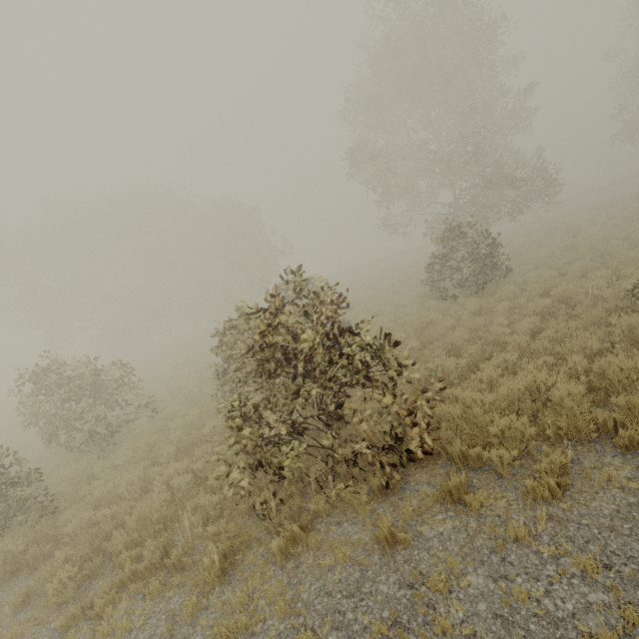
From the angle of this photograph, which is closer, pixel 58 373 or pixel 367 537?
pixel 367 537

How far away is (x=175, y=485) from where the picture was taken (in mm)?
7012

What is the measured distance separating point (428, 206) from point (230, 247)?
18.5m

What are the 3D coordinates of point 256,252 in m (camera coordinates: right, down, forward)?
(-6.15, -6.54, 31.02)

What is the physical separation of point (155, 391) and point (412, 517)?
14.9 m

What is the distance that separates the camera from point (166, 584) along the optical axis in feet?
15.8

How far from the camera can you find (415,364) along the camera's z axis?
16.8 feet

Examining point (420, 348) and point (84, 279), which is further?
point (84, 279)

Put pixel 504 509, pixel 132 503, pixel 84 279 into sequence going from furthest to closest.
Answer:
pixel 84 279 → pixel 132 503 → pixel 504 509

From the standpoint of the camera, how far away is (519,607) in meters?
3.15

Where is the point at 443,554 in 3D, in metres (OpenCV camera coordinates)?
(1.51, 2.85, 3.88)

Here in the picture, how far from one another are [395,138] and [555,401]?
80.5ft

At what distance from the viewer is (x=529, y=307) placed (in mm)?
9641

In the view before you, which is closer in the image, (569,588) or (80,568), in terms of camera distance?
(569,588)

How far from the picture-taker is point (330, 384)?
538 cm

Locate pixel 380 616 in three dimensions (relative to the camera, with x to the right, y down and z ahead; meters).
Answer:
(0.67, 3.23, 3.47)

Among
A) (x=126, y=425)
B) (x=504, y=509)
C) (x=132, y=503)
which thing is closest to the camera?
(x=504, y=509)

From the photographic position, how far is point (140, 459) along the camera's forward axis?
31.8 feet

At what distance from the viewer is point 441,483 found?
14.7 ft

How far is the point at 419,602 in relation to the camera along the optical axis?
3475 millimetres

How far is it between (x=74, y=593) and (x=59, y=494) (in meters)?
4.20

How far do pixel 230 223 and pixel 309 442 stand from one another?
94.8 ft
